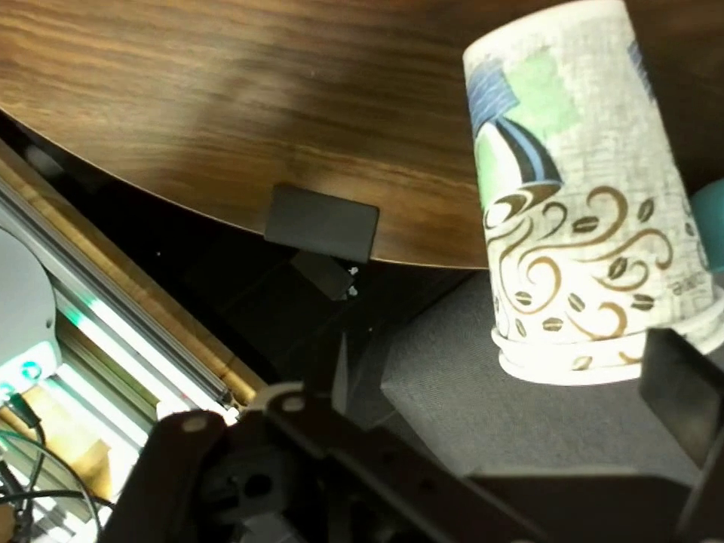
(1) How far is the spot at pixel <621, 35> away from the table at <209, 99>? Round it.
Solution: Roughly 17 cm.
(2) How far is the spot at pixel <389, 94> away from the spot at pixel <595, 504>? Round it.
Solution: Roughly 20 cm.
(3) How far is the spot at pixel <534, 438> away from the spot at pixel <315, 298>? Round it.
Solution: Roughly 62 cm.
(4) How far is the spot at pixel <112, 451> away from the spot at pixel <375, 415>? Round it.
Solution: Roughly 87 cm.
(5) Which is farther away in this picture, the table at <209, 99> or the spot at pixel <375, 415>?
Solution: The spot at pixel <375, 415>.
